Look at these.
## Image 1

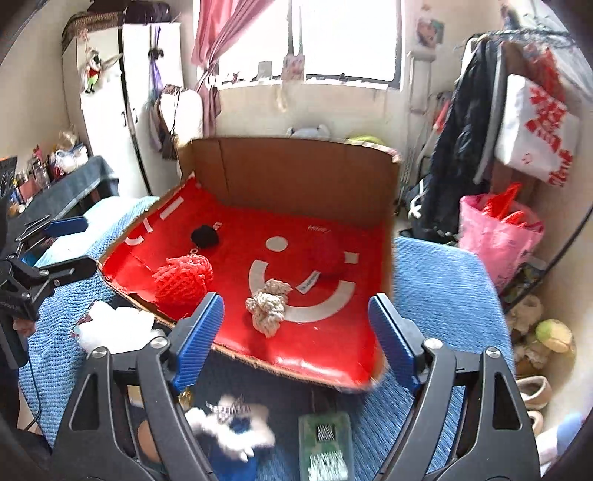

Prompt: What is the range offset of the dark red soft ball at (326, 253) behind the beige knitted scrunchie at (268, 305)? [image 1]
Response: 8.3 cm

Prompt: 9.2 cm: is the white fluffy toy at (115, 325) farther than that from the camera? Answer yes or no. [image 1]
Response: yes

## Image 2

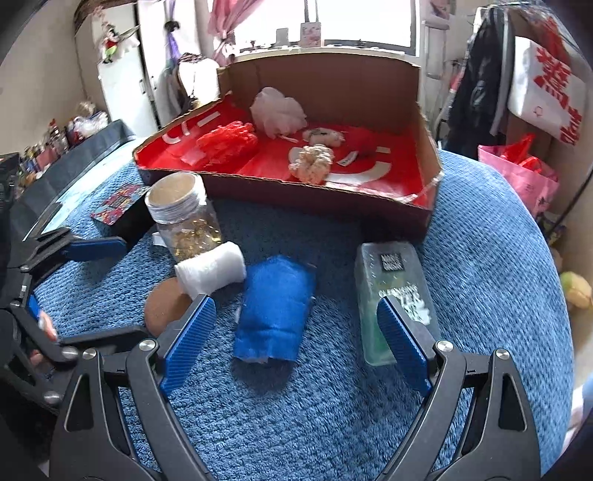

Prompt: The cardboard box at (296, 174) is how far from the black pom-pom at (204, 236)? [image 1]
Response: 17.0 cm

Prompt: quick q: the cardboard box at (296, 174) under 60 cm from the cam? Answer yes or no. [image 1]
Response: yes

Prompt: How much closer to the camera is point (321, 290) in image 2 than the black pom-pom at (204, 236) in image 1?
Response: 16.6 cm

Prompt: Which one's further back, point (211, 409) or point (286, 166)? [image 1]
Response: point (286, 166)

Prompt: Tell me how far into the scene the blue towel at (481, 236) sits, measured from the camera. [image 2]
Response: 17.8 cm

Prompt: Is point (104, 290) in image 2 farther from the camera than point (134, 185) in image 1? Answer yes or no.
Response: no

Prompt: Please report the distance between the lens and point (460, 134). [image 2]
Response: 70.4 cm

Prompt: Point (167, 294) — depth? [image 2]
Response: 14.9 cm

